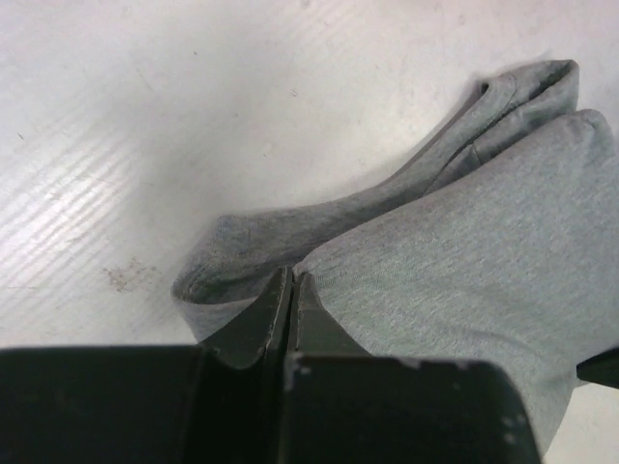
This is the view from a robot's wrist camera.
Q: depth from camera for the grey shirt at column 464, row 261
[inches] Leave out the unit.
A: 7.9
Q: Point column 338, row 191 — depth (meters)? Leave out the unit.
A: 0.189
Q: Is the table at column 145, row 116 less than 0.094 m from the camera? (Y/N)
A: N
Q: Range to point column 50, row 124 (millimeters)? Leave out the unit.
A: 143
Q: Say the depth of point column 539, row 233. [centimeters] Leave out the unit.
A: 21.9
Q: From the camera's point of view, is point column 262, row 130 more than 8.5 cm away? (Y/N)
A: Y
